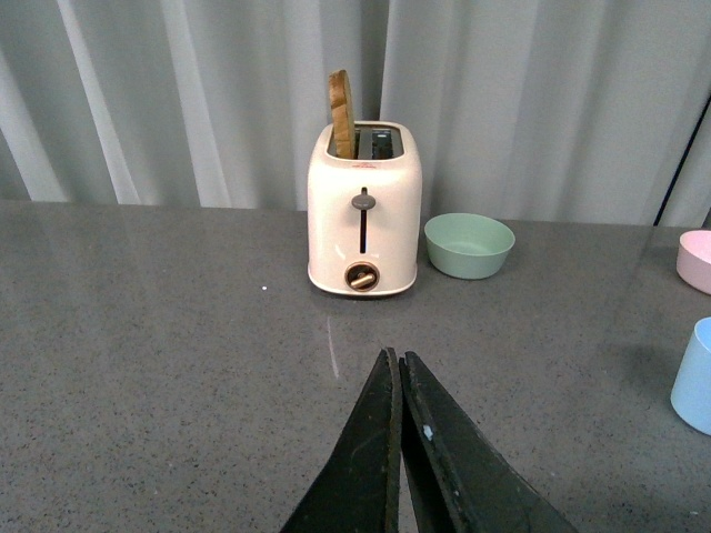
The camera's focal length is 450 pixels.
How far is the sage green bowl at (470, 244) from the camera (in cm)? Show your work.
Actual size ≈ 11.5 cm
Edge pixels: (428, 246), (511, 246)
Apparent size = 511 - 428 = 83 px
Depth = focal length * actual size / apparent size = 450 * 11.5 / 83 = 62.3 cm
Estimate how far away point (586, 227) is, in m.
0.731
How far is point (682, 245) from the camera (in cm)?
59.0
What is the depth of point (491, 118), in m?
0.653
